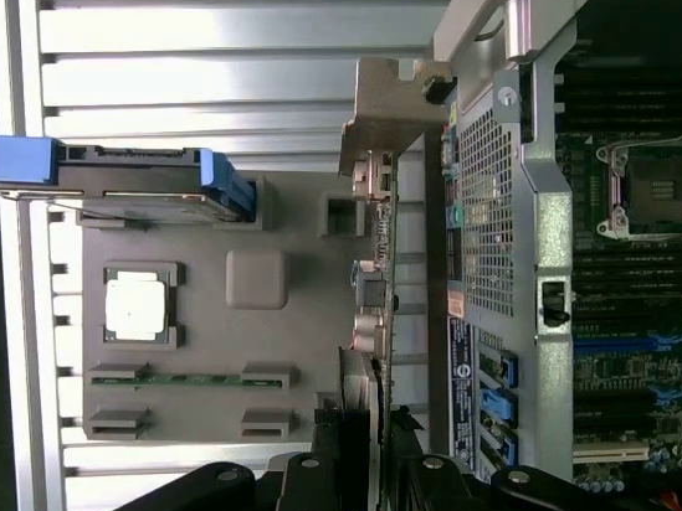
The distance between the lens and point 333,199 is 33.6 cm.
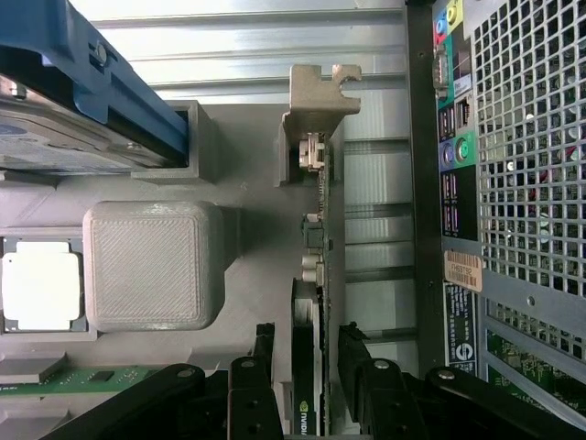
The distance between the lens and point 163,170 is 17.6 cm.
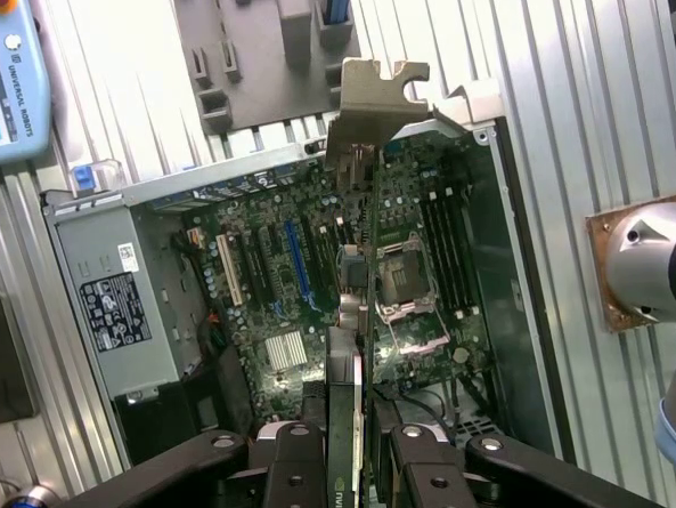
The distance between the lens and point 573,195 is 58.3 cm.
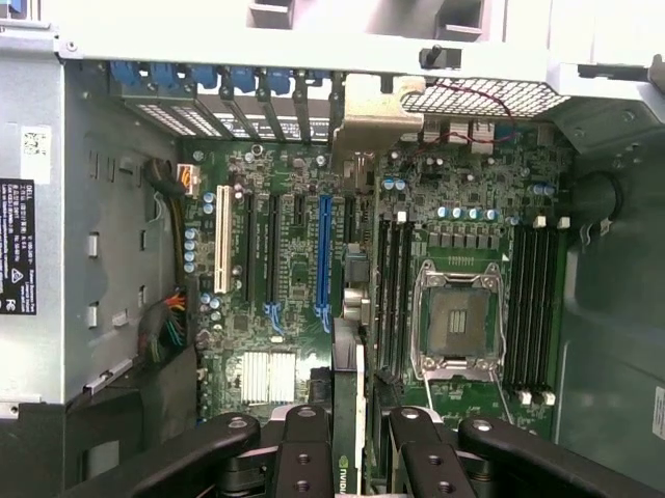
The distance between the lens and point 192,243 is 33.1 cm.
